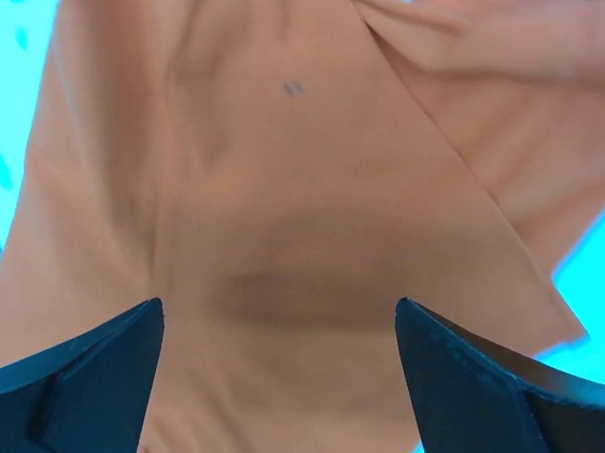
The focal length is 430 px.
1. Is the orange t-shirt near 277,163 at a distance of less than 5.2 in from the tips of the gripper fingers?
Yep
